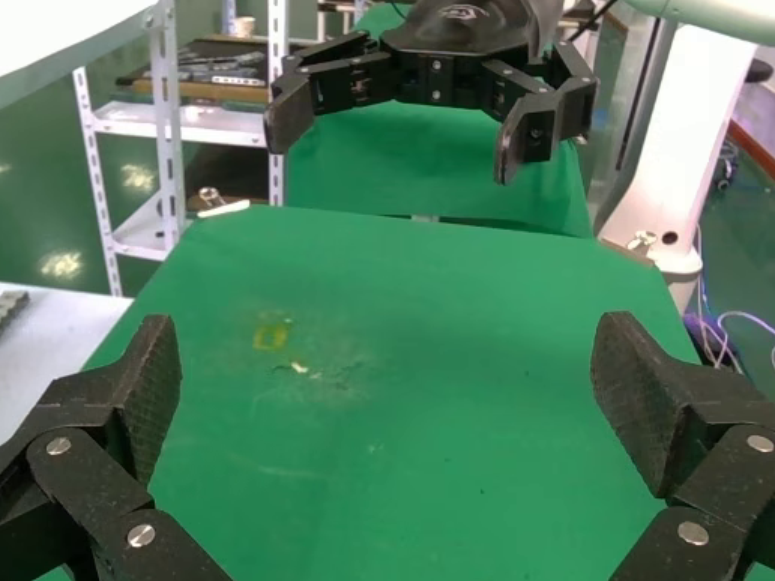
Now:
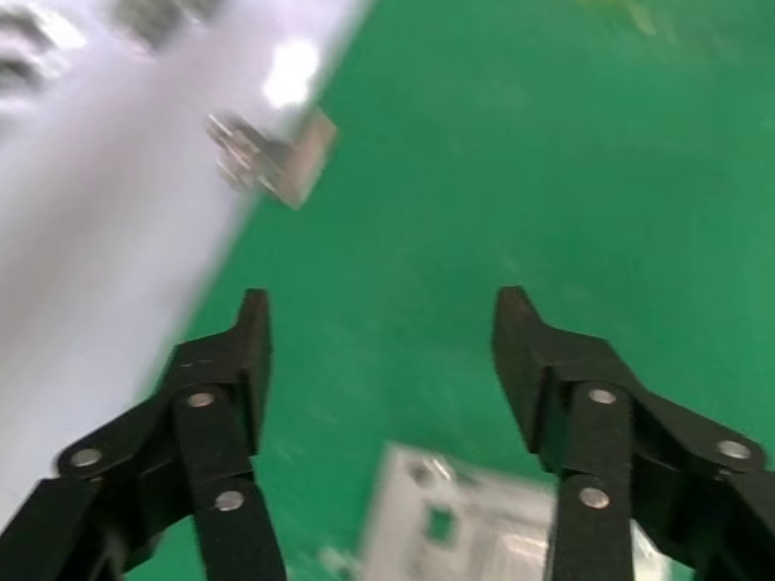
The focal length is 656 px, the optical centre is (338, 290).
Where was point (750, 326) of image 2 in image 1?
out of view
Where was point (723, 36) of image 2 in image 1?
[353, 375]
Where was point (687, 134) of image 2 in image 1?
[309, 457]
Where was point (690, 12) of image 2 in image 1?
[335, 356]
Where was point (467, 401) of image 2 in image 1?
out of view
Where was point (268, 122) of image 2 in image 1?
out of view
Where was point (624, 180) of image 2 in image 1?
[253, 500]
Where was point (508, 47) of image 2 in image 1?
[195, 390]
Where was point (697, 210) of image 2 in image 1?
[301, 522]
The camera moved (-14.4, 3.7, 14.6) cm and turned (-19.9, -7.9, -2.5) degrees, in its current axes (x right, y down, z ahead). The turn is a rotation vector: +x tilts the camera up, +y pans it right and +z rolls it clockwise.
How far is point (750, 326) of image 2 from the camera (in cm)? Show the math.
In image 1: out of view, so can't triangulate
Estimated depth ≈ 28.8 cm
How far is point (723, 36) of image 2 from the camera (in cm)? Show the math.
In image 1: (353, 375)
Lens distortion: small
Corrected for the turn = (353, 375) rotated by (19.9, 7.9, 2.5) degrees = (447, 146)
Parallax in x = 447 − 723 = -276 px
Pixels from centre = 447 − 338 = 109 px
Depth = (focal length × move right − pixels from centre × move ahead) ÷ parallax = (656 × (-14.4) − 109 × 14.6) ÷ (-276) = (-9446.4 − 1591.4) ÷ (-276) = -11037.8 ÷ (-276) = 40.0 cm
